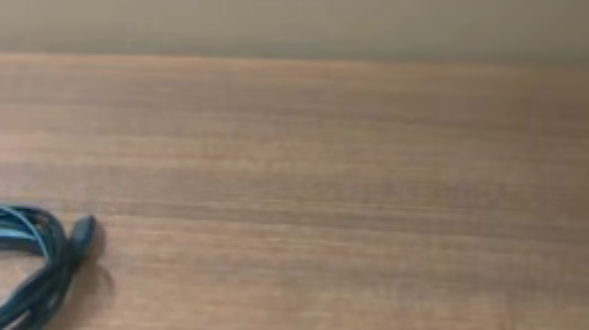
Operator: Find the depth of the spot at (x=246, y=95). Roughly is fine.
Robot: 23 in
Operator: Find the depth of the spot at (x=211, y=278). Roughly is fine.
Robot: 16 in
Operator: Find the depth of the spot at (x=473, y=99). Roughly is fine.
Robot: 22 in
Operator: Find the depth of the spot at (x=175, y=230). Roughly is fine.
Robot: 17 in
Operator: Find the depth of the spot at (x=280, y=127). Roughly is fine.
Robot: 21 in
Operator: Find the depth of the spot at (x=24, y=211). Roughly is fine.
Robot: 17 in
